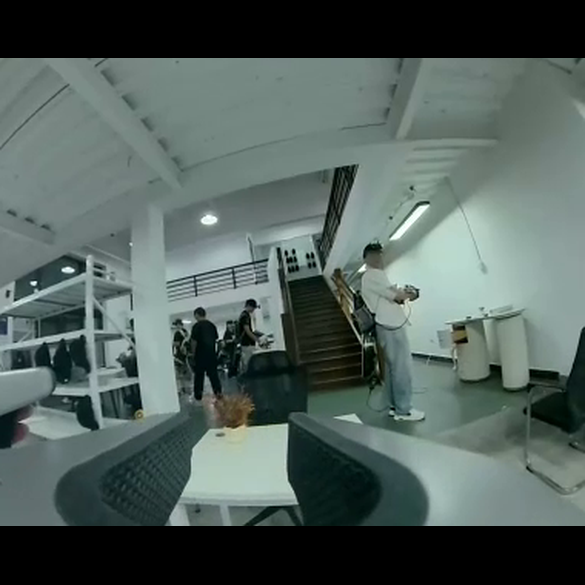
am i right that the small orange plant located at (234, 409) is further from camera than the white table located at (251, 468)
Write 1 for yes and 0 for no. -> 1
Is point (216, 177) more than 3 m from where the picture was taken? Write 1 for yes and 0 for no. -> 0
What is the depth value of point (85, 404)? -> It's 1.08 m away.
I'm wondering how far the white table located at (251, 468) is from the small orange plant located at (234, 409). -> 0.28 m or so.
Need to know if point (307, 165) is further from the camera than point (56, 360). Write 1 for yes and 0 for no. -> 1
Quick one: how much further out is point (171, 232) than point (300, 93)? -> By about 5.36 m.
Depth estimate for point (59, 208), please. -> I'd estimate 1.63 m.
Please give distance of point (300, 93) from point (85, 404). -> That's roughly 2.77 m.
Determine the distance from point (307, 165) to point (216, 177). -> Just about 0.83 m.
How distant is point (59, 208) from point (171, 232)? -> Approximately 5.51 m.
